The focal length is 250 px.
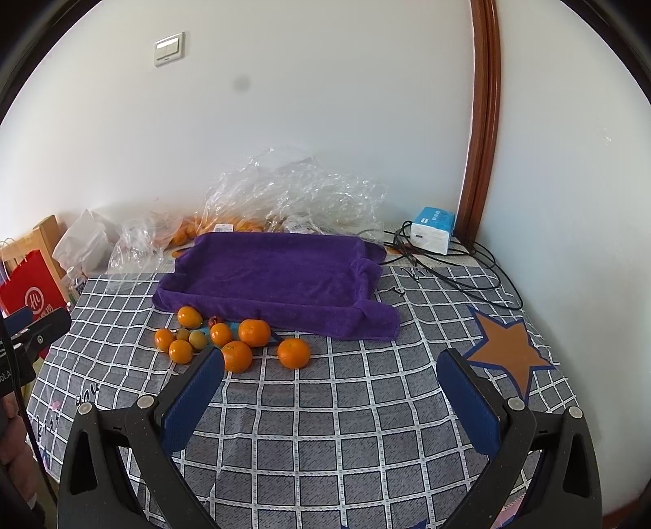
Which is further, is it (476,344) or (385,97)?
(385,97)

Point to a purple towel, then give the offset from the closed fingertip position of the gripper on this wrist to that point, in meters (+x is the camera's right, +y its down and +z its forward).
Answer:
(276,277), offset (-0.094, -0.035, 0.300)

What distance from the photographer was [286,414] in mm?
238

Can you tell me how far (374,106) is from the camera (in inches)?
19.14

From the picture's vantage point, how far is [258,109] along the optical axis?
18.63 inches

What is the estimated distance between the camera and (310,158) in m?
0.55

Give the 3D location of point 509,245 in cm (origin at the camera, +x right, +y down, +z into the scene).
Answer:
(42.9, -7.5, 48.8)

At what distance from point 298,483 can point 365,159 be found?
627 mm

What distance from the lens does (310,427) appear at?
8.94 inches

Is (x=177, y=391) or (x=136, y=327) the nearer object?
(x=177, y=391)

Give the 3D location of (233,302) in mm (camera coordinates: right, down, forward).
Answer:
(-135, 37, 332)

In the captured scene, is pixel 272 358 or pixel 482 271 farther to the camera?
pixel 482 271

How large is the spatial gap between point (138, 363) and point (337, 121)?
61.3 cm

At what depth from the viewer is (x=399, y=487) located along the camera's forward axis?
17.1 cm

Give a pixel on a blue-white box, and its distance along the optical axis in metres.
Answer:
(432, 229), 0.497 metres

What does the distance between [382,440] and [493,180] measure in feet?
2.08

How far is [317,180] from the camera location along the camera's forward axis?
21.08 inches

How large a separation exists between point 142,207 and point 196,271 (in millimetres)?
382

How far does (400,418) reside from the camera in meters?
0.23

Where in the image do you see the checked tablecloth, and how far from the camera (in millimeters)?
(346,407), 250 millimeters
